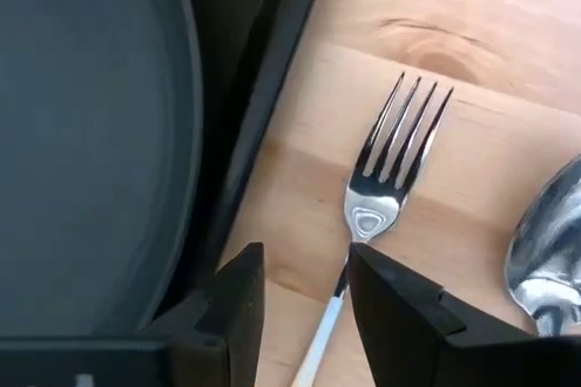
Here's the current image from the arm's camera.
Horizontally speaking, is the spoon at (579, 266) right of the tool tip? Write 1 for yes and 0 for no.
1
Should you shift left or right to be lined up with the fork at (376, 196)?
right
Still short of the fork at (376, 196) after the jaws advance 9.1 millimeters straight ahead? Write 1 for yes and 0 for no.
1
